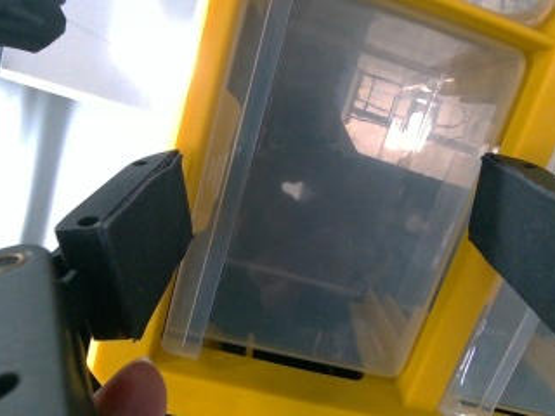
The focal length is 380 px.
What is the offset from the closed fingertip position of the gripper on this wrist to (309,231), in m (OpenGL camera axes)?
(-0.004, -0.012, -0.007)

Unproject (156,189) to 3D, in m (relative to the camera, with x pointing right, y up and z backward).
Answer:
(-0.025, 0.004, -0.081)

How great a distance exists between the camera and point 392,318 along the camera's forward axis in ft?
0.399

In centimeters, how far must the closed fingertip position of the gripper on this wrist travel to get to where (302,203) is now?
0.8

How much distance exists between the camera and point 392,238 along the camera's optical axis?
0.115m

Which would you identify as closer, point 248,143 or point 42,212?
point 248,143

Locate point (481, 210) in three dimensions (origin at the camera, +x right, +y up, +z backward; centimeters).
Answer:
(5.5, -0.1, -9.6)

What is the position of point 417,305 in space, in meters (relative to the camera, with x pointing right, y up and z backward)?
(0.046, -0.032, -0.120)

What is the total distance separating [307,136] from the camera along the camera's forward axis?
106mm

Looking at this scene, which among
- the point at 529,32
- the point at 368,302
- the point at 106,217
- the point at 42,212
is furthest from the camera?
the point at 42,212

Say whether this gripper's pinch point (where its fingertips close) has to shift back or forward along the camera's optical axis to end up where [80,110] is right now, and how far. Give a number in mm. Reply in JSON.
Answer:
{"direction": "forward", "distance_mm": 1623}

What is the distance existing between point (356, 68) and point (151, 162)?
0.059 m

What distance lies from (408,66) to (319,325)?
0.273ft

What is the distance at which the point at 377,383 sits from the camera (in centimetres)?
12.8

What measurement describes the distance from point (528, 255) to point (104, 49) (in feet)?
6.630

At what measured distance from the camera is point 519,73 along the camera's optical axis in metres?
0.102

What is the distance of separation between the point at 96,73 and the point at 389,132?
6.425 feet

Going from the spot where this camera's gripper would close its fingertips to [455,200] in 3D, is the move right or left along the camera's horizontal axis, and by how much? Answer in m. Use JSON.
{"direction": "right", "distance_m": 0.041}

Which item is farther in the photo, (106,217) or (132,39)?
(132,39)

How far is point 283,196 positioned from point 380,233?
0.106 ft

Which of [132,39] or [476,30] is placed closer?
[476,30]

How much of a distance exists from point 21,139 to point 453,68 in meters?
1.979

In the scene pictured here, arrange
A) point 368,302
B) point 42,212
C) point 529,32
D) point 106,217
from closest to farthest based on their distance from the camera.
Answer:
1. point 106,217
2. point 529,32
3. point 368,302
4. point 42,212

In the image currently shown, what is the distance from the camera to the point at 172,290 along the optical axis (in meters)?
0.107

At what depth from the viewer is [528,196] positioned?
78mm

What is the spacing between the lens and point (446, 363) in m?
0.118

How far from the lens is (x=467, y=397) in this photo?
12.0 centimetres
